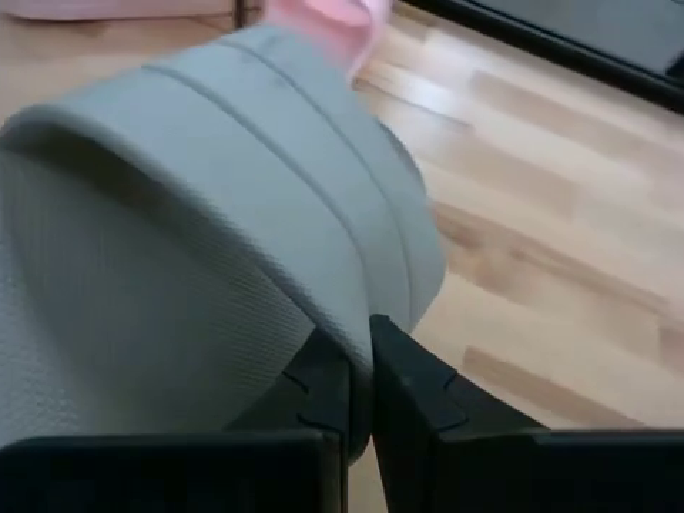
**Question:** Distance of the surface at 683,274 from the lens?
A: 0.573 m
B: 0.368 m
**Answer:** B

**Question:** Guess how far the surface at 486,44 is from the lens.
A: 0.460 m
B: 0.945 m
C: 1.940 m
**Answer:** A

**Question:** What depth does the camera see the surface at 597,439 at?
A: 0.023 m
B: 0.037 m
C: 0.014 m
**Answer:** B

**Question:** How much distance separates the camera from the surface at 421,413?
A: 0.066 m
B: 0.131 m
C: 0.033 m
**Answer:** A

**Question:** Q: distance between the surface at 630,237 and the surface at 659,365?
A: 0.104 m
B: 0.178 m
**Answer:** A

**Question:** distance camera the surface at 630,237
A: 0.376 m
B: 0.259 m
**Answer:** A

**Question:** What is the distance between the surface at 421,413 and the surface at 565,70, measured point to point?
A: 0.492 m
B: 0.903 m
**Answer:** A

